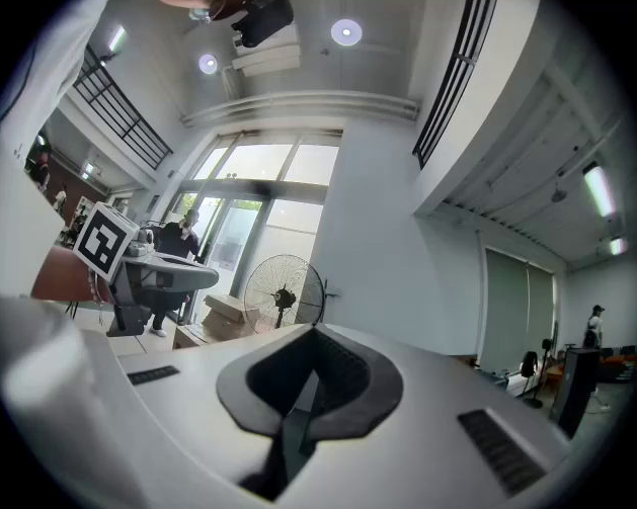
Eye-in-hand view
Point column 441, row 133 appears at a camera distance of 1.4 metres.
In this image, the depth of point column 224, row 206 is roughly 2.4 metres.
The scene depth at point column 223, row 147 is 3.1 metres.
Point column 368, row 153 lies at roughly 2.2 metres from the camera.
Straight-line distance, point column 375, row 136 to point column 223, row 147: 3.6 metres.
As far as I can tell, point column 375, row 136 is 2.3 metres from the camera.
Out of point column 399, row 328 and point column 229, row 293, closest to the camera is point column 399, row 328.
Taking depth into account, point column 399, row 328 and point column 441, row 133 are 2.5 metres apart.
